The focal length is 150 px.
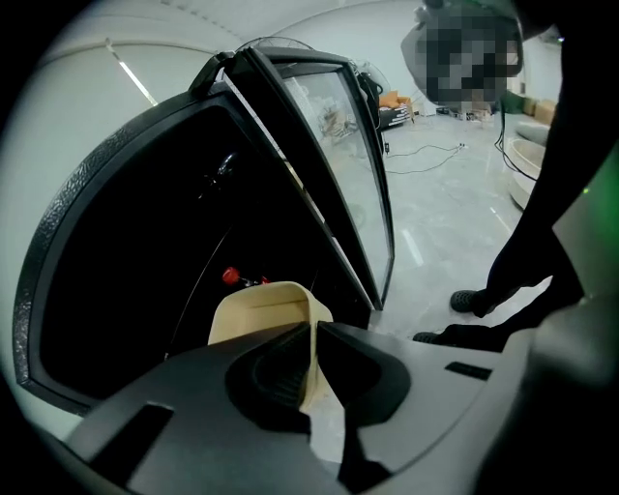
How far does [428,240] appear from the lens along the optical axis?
913mm

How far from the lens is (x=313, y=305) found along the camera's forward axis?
0.117 meters

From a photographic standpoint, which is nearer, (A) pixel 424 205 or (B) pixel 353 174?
(B) pixel 353 174

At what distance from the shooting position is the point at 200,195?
18.7 cm

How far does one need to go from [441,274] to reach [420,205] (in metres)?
0.653

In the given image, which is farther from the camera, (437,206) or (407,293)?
(437,206)

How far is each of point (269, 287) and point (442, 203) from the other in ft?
5.035

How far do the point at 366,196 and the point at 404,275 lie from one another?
702mm

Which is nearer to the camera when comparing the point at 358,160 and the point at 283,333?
the point at 283,333

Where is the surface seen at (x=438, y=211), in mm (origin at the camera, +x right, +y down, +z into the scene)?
(1073, -316, 986)

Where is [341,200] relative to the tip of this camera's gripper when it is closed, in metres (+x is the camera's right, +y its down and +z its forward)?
(0.043, -0.133, 0.124)

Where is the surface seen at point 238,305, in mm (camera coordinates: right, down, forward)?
(-94, 73, 170)

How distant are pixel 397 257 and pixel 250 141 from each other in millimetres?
1081

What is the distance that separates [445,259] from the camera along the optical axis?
78.9 cm

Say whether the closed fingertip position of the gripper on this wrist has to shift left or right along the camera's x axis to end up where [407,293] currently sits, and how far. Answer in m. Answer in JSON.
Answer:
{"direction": "right", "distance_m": 0.603}

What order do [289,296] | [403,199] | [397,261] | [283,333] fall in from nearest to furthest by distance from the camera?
[283,333] → [289,296] → [397,261] → [403,199]

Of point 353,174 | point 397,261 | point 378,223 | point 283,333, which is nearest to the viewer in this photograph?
point 283,333

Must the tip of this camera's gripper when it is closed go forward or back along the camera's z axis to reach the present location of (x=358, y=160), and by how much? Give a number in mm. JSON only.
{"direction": "forward", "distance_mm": 276}

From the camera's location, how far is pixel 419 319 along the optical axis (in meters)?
0.701

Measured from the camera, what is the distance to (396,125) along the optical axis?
2046 mm

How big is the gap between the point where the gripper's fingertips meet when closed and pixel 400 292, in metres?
0.947

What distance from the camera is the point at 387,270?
905 mm

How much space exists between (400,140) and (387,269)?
2.224 meters

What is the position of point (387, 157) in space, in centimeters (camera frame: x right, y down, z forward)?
(101.7, -123.1, 164.6)

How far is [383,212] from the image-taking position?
25.02 inches

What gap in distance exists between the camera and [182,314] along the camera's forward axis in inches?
6.74

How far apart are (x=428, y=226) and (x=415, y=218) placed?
0.130 m
